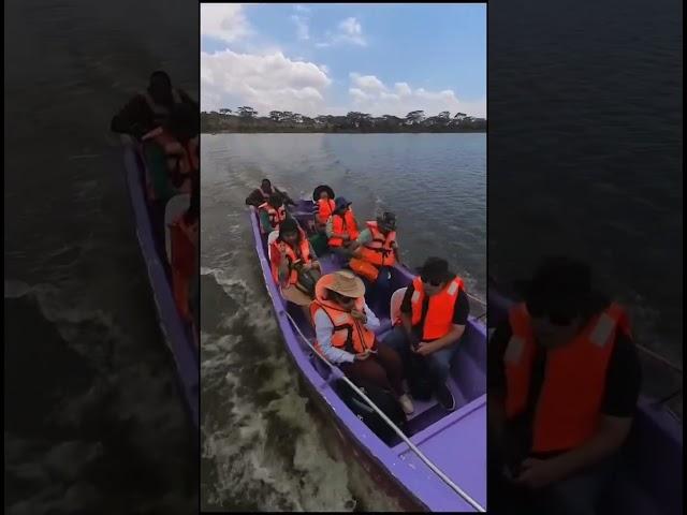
The purple boat seen at (428, 431) is approximately 5.2 feet in width.
The estimated depth of the purple boat seen at (428, 431) from the camera is 13.8 feet.
